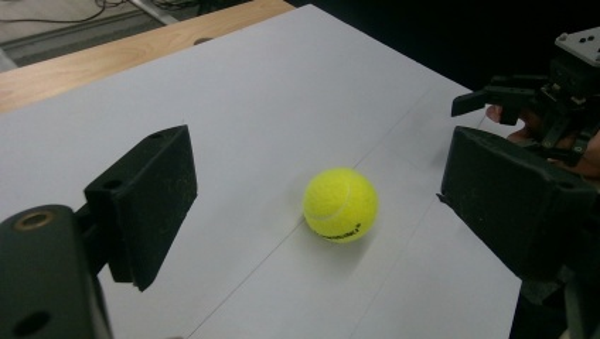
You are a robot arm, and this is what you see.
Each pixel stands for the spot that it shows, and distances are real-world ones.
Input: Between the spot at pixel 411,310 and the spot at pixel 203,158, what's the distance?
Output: 24.4 centimetres
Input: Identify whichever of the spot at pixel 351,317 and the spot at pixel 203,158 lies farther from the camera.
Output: the spot at pixel 203,158
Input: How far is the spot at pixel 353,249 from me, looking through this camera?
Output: 28.9 centimetres
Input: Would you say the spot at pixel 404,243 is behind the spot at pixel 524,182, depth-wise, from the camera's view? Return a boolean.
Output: true
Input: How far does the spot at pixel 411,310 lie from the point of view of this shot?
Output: 26.3 centimetres
